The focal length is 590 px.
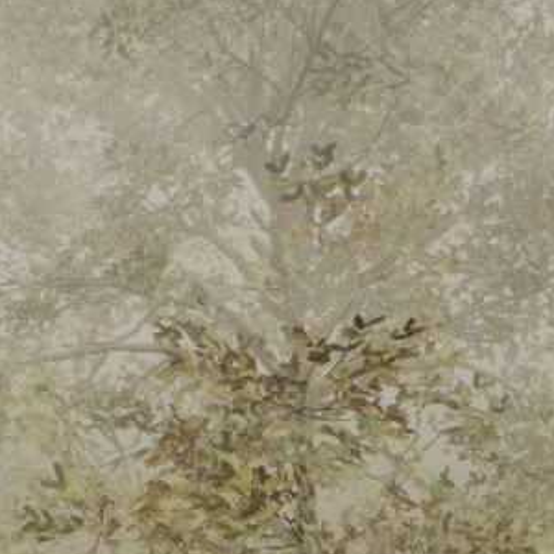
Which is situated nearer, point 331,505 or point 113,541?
point 113,541

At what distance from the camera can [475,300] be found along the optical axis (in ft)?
29.3

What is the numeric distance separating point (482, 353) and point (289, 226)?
3635 mm

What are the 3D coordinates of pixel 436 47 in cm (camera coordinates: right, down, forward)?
(196, -286, 759)

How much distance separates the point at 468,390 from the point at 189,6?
4213 millimetres

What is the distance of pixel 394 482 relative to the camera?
5.10 m

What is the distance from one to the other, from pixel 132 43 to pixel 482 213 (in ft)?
13.9

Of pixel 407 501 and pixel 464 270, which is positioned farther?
pixel 464 270

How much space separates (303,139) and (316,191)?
376 cm

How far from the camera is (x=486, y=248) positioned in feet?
25.8

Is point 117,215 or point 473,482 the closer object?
point 473,482

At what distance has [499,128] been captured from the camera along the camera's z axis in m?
7.50

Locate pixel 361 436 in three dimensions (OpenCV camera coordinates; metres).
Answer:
(0.72, 1.42, 5.27)

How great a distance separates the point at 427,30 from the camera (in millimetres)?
7173

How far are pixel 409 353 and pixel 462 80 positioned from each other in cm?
542

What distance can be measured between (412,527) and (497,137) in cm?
500

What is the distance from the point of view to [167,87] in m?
10.4

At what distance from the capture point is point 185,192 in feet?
26.0

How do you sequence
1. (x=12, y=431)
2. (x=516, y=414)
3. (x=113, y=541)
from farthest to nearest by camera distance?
1. (x=516, y=414)
2. (x=12, y=431)
3. (x=113, y=541)

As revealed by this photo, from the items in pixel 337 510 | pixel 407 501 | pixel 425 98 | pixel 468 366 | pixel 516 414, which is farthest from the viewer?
pixel 337 510

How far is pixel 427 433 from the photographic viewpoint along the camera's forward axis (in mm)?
28274

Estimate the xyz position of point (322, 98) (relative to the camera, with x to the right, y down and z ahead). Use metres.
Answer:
(0.59, -2.43, 8.20)

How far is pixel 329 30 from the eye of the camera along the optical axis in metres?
5.15
